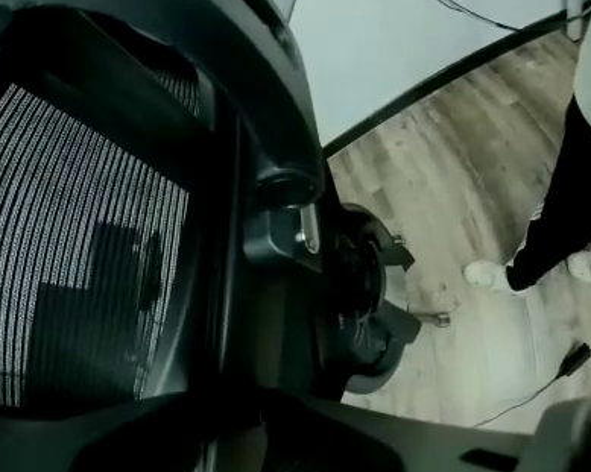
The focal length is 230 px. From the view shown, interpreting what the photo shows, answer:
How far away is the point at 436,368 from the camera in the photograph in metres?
0.770

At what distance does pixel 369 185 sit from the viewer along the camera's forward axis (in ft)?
3.844

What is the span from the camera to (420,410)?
0.733 meters

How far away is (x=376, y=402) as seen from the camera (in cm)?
84.4

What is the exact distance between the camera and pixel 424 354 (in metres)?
0.820

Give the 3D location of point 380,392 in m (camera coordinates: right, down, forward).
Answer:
(0.399, 0.640, 0.854)

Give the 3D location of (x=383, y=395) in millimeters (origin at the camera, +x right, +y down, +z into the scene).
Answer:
(410, 646, 841)

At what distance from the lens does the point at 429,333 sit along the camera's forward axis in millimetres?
839

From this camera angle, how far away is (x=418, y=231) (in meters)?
0.978

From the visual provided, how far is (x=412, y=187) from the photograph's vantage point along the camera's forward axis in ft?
3.399

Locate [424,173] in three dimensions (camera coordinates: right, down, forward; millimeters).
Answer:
(574, -282, 1013)

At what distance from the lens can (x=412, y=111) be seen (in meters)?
1.097
